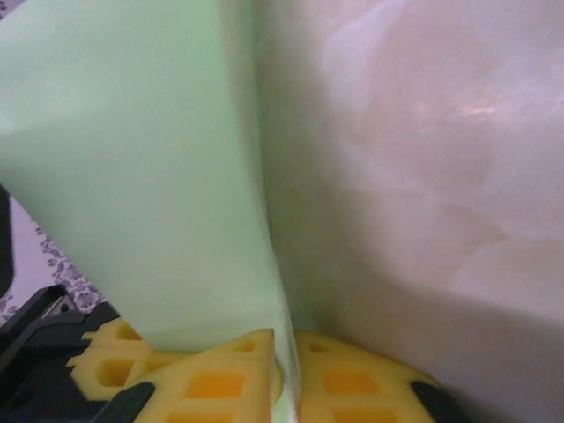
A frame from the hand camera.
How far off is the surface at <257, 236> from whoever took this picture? 8.6 centimeters
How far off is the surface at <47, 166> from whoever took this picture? 7.9 centimeters
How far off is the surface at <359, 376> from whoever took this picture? 7.0 centimeters
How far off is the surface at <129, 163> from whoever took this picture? 7.8 centimeters
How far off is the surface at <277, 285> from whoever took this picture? 9.1 centimeters
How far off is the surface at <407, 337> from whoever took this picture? 6.7 centimeters
